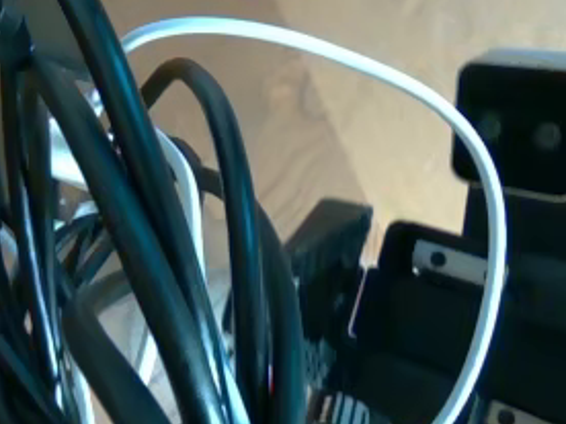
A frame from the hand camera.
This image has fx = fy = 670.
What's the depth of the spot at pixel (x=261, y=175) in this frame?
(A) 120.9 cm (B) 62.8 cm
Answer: B
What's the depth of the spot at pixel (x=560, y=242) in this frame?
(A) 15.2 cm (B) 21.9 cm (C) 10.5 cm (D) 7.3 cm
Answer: B
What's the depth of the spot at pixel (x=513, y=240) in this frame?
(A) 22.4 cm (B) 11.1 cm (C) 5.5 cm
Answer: A
